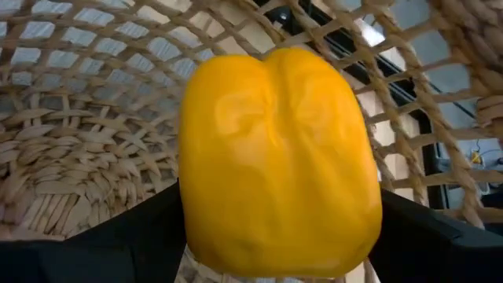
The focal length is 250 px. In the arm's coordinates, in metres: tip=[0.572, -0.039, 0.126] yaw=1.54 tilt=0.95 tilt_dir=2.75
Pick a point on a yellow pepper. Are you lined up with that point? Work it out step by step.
Yellow pepper: at (280, 149)
Where the gripper would land, going straight down: (274, 185)
Offset right in the image ≈ -0.019 m (measured in the arm's xy plane; from this camera angle, the point appears right of the landing spot)
Offset up in the image ≈ -0.003 m
Image right, in the arm's axes = (cos(yaw), sin(yaw)) = (cos(1.54), sin(1.54)) = (0.031, 1.000)
Image up, in the arm's axes = (-sin(yaw), cos(yaw)) = (-1.000, 0.031)
Move = offset right * image right + offset up * image up = -0.019 * (0.031, 1.000) + (-0.003) * (-1.000, 0.031) = (0.002, -0.019) m
New position = tip + move = (0.572, -0.039) + (0.002, -0.019) = (0.574, -0.058) m
Length of the move = sqrt(0.002^2 + (-0.019)^2) = 0.019 m
Lined up (within 0.02 m)? 0.019 < 0.02, so yes
